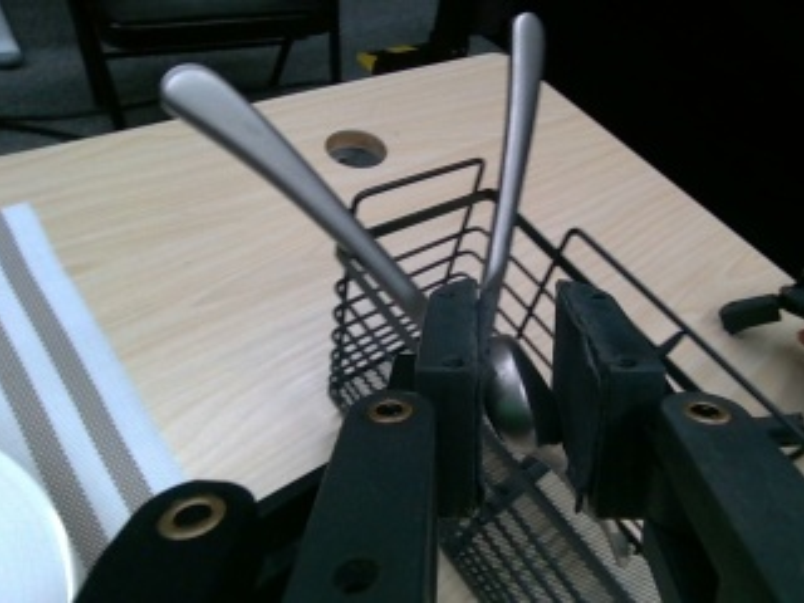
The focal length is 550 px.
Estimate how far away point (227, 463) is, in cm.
26.9
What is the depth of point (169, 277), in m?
0.326
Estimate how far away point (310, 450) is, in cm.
28.2
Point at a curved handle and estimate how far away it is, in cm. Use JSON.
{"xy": [204, 101], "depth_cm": 16.0}
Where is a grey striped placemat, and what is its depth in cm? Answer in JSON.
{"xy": [38, 393], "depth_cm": 26.8}
